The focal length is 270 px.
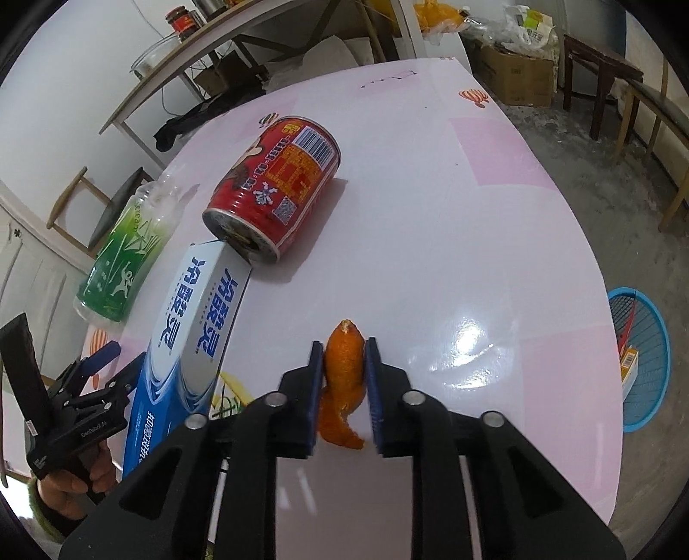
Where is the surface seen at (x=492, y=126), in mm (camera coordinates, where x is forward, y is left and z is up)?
(179, -136, 142)

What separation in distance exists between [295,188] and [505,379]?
6.00 inches

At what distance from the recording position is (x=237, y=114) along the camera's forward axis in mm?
440

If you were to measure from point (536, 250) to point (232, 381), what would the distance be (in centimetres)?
20.0

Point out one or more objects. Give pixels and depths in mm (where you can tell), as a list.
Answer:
- curled orange peel (342, 379): 102 mm
- blue basket (641, 357)
- pink table (452, 224): 148 mm

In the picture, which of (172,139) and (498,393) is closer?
(498,393)

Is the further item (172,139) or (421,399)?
(172,139)

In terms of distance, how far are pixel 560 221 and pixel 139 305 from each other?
0.393 m

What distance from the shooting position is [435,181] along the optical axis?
0.554ft

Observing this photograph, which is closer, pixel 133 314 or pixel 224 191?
pixel 224 191

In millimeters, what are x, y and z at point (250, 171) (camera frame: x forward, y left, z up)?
(138, 53, 66)

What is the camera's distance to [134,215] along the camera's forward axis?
0.227 metres

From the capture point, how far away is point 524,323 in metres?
0.108

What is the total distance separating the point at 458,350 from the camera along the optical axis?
0.116 meters

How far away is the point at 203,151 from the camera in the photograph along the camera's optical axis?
394 millimetres

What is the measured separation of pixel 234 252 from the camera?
167mm

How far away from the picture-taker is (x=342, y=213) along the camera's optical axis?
0.183 m

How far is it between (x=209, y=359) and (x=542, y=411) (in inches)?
7.37
